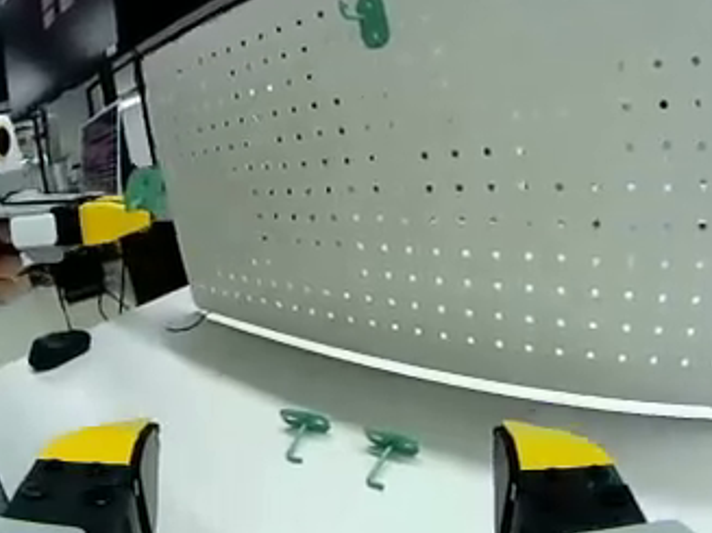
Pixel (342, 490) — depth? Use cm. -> 30.2 cm
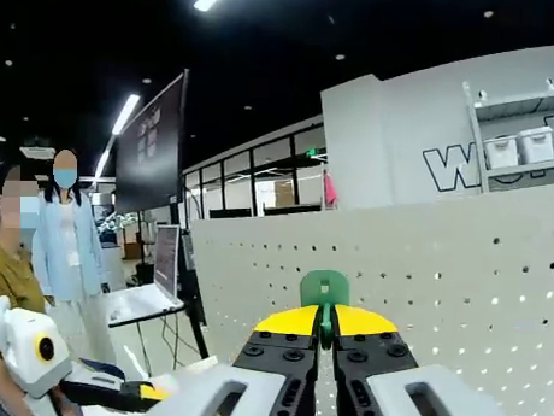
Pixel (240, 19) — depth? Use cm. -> 180.0 cm
